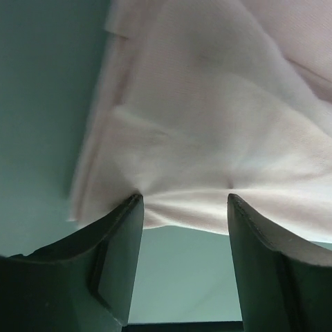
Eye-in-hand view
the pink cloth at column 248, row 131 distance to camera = 12.7 cm
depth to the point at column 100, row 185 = 13.8 cm
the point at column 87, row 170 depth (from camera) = 13.2 cm
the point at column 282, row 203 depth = 17.3 cm
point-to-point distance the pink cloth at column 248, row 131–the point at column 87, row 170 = 7.9 cm
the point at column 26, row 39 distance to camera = 9.2 cm
